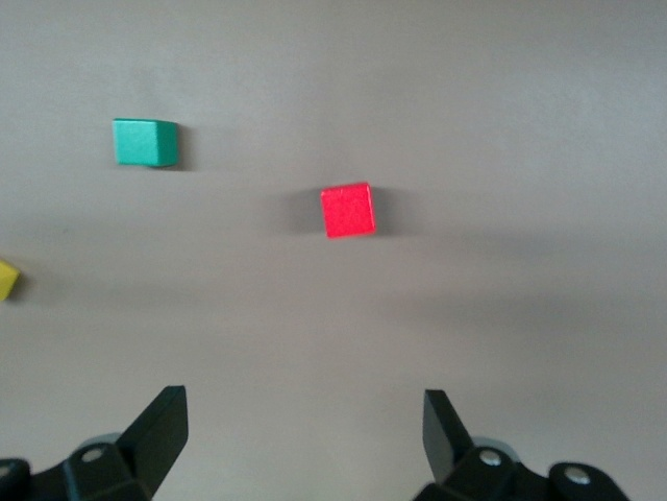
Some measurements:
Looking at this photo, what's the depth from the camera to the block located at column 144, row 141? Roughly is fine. around 44cm
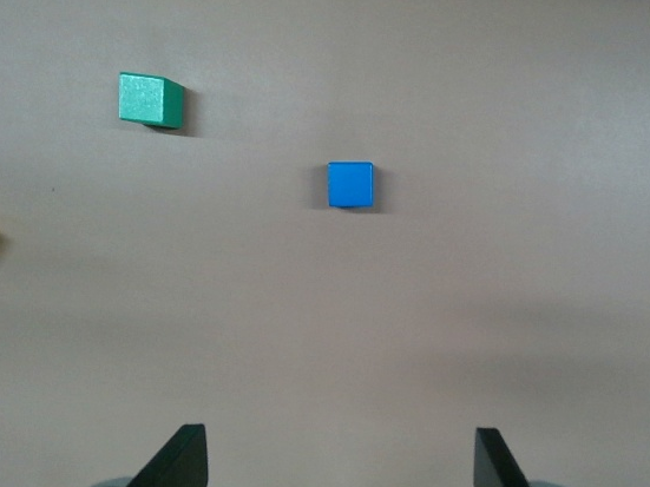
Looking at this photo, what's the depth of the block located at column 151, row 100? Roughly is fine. around 49cm
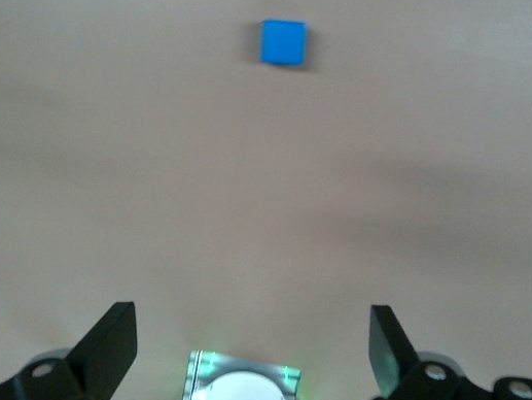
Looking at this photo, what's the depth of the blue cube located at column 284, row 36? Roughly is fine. around 47cm
